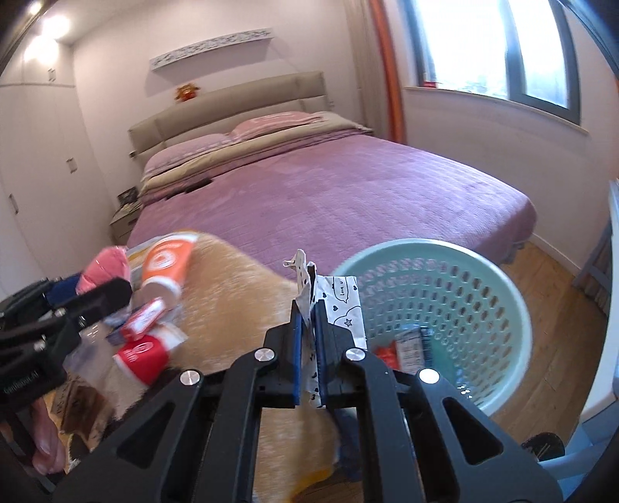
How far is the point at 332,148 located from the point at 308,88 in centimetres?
104.1

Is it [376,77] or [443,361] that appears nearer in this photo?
[443,361]

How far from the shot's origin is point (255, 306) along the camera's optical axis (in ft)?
0.831

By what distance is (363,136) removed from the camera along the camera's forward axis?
5.418ft

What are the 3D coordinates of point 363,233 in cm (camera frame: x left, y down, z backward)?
(-15.0, -5.1, -65.3)

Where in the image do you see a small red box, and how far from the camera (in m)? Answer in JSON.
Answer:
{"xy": [145, 317], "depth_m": 0.201}

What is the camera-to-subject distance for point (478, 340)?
0.274 meters

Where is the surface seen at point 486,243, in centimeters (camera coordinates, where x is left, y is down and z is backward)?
(-56.4, -2.5, -60.4)

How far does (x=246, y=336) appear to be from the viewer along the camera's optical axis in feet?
0.729

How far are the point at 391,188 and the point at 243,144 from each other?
3.568ft

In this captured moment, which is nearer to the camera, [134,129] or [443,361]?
[443,361]

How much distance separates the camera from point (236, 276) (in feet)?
0.957

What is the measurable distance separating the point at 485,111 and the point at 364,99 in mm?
1400

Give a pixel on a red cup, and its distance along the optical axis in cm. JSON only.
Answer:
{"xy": [143, 357], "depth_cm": 17.0}

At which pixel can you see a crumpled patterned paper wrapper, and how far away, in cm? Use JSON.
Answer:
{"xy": [340, 305], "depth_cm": 14.7}

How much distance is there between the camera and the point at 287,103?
190.7 centimetres

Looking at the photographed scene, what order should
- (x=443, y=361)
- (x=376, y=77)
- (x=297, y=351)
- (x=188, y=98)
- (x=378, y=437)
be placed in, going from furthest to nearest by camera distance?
(x=376, y=77) → (x=188, y=98) → (x=443, y=361) → (x=297, y=351) → (x=378, y=437)

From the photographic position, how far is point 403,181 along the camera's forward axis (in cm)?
88.2

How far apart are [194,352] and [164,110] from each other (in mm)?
2224

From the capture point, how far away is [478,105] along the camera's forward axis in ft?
3.709
